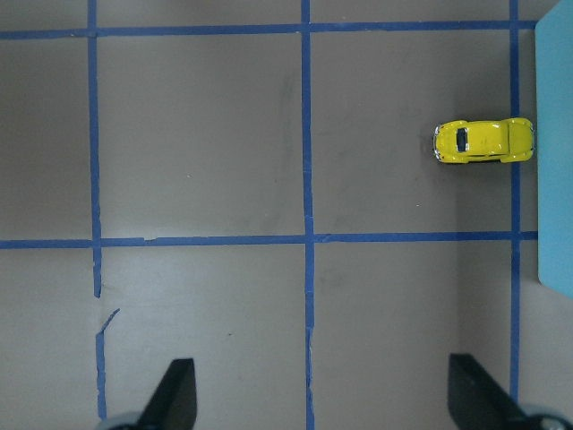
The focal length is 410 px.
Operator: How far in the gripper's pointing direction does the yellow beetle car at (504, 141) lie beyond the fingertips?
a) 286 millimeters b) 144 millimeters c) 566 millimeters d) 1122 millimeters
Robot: a
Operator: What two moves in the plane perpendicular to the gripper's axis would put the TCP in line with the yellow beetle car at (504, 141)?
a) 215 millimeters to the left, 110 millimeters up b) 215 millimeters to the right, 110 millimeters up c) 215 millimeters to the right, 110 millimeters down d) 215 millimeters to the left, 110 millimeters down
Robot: b
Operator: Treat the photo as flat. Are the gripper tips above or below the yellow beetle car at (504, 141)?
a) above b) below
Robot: b
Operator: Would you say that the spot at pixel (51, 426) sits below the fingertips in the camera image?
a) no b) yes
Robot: b
